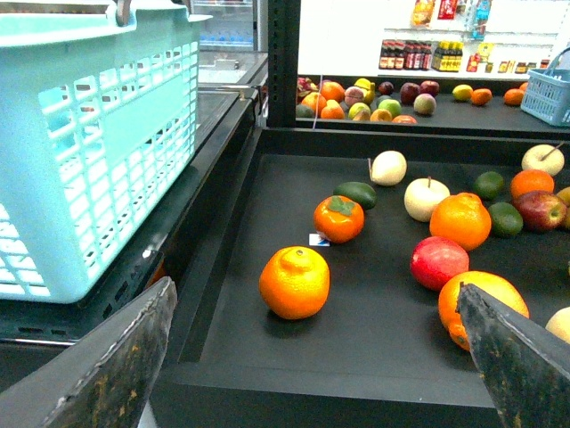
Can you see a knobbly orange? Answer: Yep
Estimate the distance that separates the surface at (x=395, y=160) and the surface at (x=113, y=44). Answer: 0.678 meters
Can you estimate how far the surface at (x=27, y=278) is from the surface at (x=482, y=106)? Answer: 1.608 meters
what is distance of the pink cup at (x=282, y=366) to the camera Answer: Pink cup not visible
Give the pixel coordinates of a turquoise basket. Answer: (x=89, y=152)
